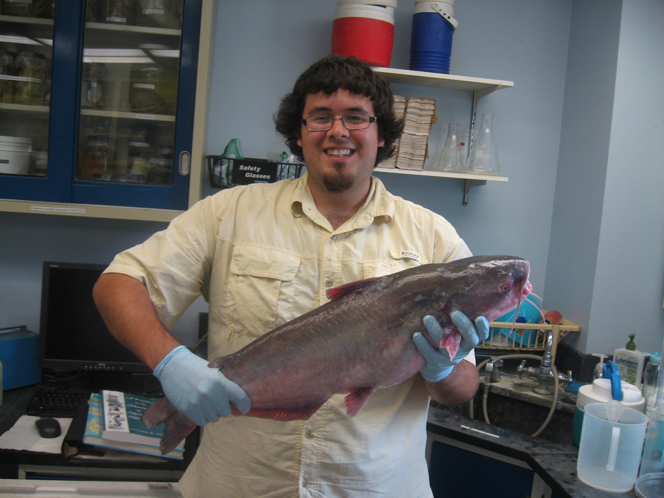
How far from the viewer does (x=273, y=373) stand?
3.69 ft

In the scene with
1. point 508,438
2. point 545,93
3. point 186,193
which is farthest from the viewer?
point 545,93

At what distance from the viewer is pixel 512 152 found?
2.94 m

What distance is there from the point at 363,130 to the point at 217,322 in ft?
2.40

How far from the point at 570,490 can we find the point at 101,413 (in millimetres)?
1801

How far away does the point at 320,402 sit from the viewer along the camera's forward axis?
1.17 metres

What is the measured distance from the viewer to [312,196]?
1560mm

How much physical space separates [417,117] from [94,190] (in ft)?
5.46

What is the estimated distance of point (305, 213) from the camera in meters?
1.52

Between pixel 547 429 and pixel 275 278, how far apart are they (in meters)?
1.64

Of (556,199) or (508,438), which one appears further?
(556,199)

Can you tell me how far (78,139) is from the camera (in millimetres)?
2430

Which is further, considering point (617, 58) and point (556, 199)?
point (556, 199)

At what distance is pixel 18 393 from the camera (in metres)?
2.42

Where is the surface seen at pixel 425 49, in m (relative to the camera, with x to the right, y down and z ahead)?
(0.49, -1.04, 2.58)

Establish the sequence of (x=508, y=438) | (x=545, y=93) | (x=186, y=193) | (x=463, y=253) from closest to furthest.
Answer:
(x=463, y=253), (x=508, y=438), (x=186, y=193), (x=545, y=93)

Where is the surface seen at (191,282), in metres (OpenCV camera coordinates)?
(-0.42, 0.10, 1.47)

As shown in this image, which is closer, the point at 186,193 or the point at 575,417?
the point at 575,417

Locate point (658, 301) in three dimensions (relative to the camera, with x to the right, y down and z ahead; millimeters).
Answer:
(1688, 271, 2557)

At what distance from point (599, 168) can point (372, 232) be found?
65.5 inches

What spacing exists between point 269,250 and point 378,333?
1.65ft

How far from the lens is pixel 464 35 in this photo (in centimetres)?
288

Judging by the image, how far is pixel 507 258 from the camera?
1.17 metres
